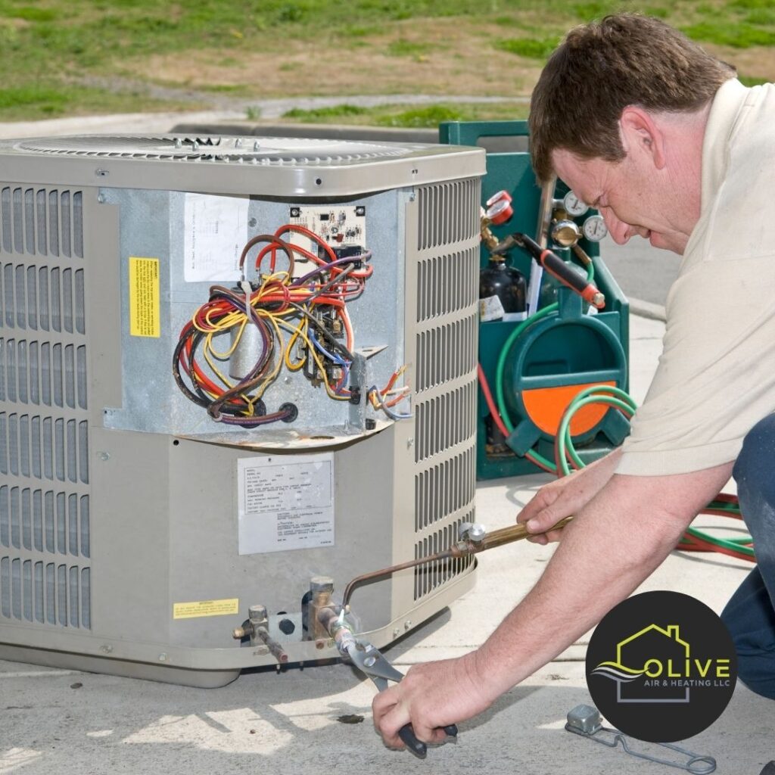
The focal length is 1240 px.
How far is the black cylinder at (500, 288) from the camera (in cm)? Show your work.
Endpoints: (502, 256), (502, 320)
True span: about 20.3 cm
Span in the image = 320 - 256 = 64 px
Depth = focal length * true span / span in the image = 1240 * 20.3 / 64 = 393.3 cm
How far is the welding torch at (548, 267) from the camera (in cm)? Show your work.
Endpoints: (490, 233), (603, 295)
True span: about 38.7 cm
Span in the image = sqrt((603 - 490)^2 + (295 - 233)^2) = 129 px
Depth = focal length * true span / span in the image = 1240 * 38.7 / 129 = 372.0 cm
